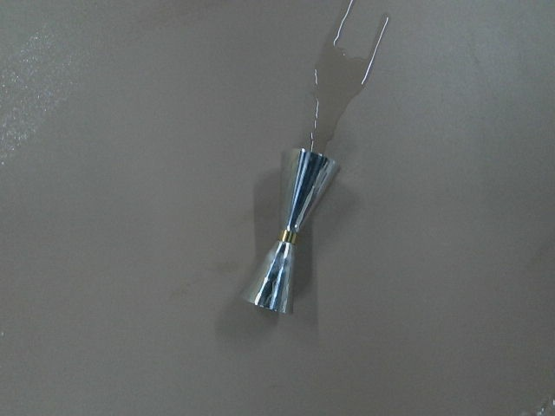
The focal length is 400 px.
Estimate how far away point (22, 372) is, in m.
0.30
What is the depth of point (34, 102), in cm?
33.2
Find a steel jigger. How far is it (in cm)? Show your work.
Position in the image: (309, 171)
Endpoints: (263, 307), (314, 153)
Span in pixels = √((314 - 263)² + (307 - 153)²) = 162 px
Actual span ≈ 11.7 cm
Depth = focal length × actual span / span in pixels = 400 × 11.7 / 162 = 28.9 cm
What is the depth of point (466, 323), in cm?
32.0
